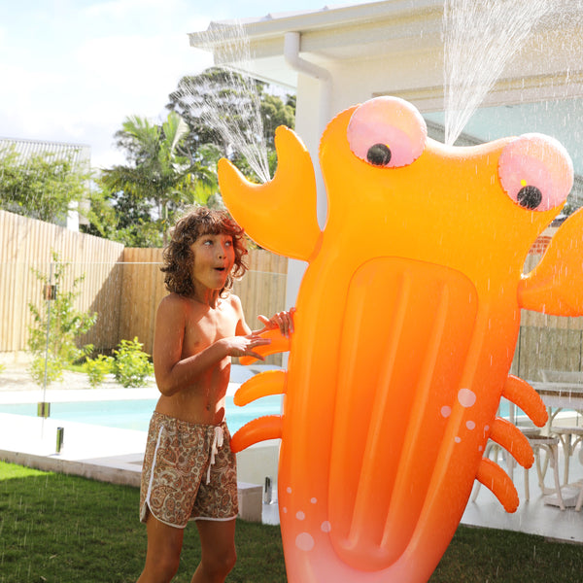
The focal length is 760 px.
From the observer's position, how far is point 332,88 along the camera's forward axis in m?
5.25

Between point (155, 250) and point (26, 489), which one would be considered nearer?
point (26, 489)

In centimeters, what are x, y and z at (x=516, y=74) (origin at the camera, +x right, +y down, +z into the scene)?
(130, -126, 440)

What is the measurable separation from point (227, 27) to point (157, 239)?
1544 cm

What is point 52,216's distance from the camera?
19.5 meters

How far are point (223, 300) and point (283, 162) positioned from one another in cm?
49

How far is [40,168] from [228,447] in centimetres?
1833

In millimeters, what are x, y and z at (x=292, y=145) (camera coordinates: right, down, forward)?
(5, -456, 2377)

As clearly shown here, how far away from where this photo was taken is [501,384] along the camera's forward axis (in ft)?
7.41

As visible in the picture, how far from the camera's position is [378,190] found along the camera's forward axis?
226 centimetres

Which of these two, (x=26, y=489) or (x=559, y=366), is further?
(x=559, y=366)

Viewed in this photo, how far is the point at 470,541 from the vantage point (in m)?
4.06

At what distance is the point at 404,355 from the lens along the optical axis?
2.27 meters

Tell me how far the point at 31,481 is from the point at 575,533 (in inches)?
131

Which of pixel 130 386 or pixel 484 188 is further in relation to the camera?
pixel 130 386

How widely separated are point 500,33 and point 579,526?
9.51 feet

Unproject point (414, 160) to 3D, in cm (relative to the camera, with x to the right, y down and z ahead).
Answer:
(36, -38, 221)

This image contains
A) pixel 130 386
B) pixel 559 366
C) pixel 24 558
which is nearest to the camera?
pixel 24 558

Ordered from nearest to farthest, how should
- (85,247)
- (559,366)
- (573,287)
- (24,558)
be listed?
(573,287), (24,558), (559,366), (85,247)

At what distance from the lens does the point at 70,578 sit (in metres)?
3.34

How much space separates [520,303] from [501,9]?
100 inches

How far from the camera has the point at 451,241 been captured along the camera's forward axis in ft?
7.34

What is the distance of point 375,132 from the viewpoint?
2.16 m
